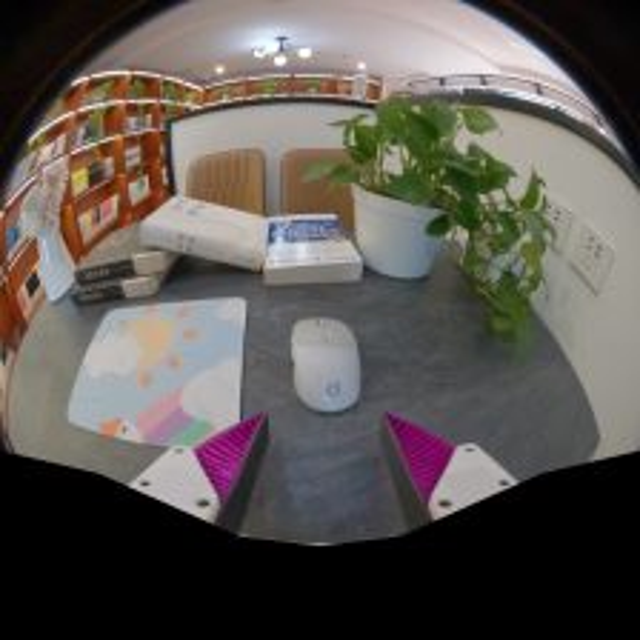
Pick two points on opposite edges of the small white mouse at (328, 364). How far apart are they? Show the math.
Actual size: about 5.5 cm
Opposite edges: (295, 364), (358, 364)
Apparent size = 358 - 295 = 63 px
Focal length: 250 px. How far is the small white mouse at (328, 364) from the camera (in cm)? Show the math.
Depth = focal length * actual size / apparent size = 250 * 5.5 / 63 = 21.8 cm
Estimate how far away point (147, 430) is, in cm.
17.7
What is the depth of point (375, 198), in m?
0.29
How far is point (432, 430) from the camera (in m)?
0.20
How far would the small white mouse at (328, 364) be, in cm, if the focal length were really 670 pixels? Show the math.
Depth = focal length * actual size / apparent size = 670 * 5.5 / 63 = 58.5 cm
